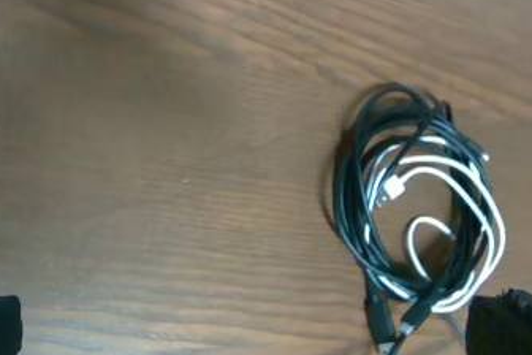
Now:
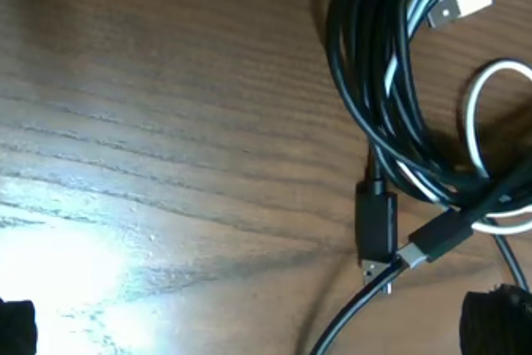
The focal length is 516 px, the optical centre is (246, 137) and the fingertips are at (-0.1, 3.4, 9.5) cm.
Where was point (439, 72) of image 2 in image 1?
[388, 229]
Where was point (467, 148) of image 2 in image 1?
[415, 267]
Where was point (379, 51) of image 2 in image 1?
[357, 220]
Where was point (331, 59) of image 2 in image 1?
[337, 230]
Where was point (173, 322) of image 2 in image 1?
out of view
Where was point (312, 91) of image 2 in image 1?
[331, 251]
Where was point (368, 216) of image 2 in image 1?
[374, 316]
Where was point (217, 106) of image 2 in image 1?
[286, 267]
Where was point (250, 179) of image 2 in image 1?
[309, 306]
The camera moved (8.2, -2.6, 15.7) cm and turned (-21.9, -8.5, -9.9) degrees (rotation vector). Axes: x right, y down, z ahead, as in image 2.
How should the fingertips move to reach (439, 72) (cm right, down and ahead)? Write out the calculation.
In image 1: (388, 229)
Lens distortion: small, but there's too little parallax to triangulate reliably
Estimated depth: about 20.2 cm
Right of the camera = (x - centre x) * depth / focal length = (439 - 246) * 20.2 / 516 = 7.6 cm
Down from the camera = (y - centre y) * depth / focal length = (72 - 137) * 20.2 / 516 = -2.5 cm
Offset = (right, down, depth) - fingertips = (7.6, -2.5, 20.2) - (-0.1, 3.4, 9.5) = (7.7, -5.9, 10.7) cm
Would the fingertips close on that exact spot? no
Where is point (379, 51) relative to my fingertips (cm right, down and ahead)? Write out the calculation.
In image 1: (357, 220)
Lens distortion: small
With the camera's turn undone = (357, 220) rotated by (21.9, 8.5, 9.9) degrees = (442, 46)
Disparity in x = 442 - 379 = 63 px
Pixels from centre = 442 - 246 = 196 px
Depth = (focal length * move right - pixels from centre * move ahead) / disparity = (516 * 8.2 - 196 * 15.7) / 63 = (4231.2 - 3077.2) / 63 = 1154 / 63 = 18.3 cm
Right of the camera = (x - centre x) * depth / focal length = (379 - 246) * 18.3 / 516 = 4.7 cm
Down from the camera = (y - centre y) * depth / focal length = (51 - 137) * 18.3 / 516 = -3.0 cm
Offset = (right, down, depth) - fingertips = (4.7, -3.0, 18.3) - (-0.1, 3.4, 9.5) = (4.8, -6.4, 8.8) cm
Would the fingertips close on that exact spot? no
